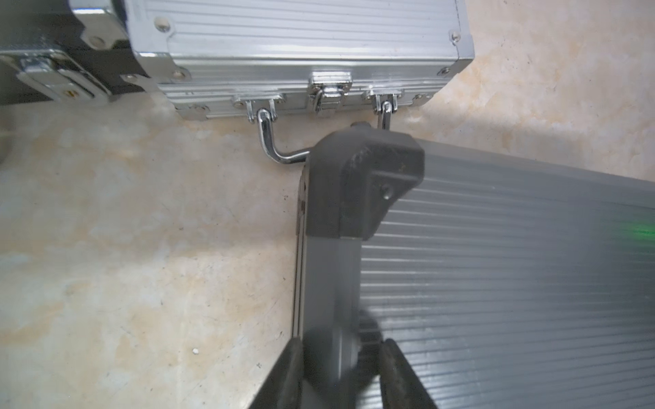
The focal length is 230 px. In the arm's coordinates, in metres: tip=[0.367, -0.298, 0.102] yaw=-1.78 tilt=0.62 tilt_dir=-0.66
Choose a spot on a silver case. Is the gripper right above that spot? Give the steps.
Silver case: at (223, 53)
Spot straight below the gripper: (331, 338)
Offset right in the image ≈ -0.048 m
Offset up in the image ≈ 0.125 m
Image right, in the arm's axes = (cos(yaw), sin(yaw)) = (cos(-1.78), sin(-1.78)) = (-0.208, -0.978)
Image up, in the arm's axes = (-sin(yaw), cos(yaw)) = (0.978, -0.208)
Move = offset right · image right + offset up · image up = -0.048 · (-0.208, -0.978) + 0.125 · (0.978, -0.208) = (0.132, 0.021) m
New position = tip + move = (0.367, -0.298) + (0.132, 0.021) = (0.499, -0.277) m
Distance to move = √(0.132² + 0.021²) = 0.134 m
Lined up (within 0.02 m)? 0.134 ≥ 0.02, so no
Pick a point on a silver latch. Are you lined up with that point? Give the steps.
Silver latch: at (331, 84)
Spot straight below the gripper: (331, 338)
Offset right in the image ≈ 0.012 m
Offset up in the image ≈ 0.128 m
Image right, in the arm's axes = (cos(yaw), sin(yaw)) = (cos(-1.78), sin(-1.78)) = (-0.208, -0.978)
Image up, in the arm's axes = (-sin(yaw), cos(yaw)) = (0.978, -0.208)
Move = offset right · image right + offset up · image up = 0.012 · (-0.208, -0.978) + 0.128 · (0.978, -0.208) = (0.123, -0.038) m
New position = tip + move = (0.367, -0.298) + (0.123, -0.038) = (0.490, -0.336) m
Distance to move = √(0.123² + (-0.038)²) = 0.129 m
Lined up (within 0.02 m)? 0.129 ≥ 0.02, so no
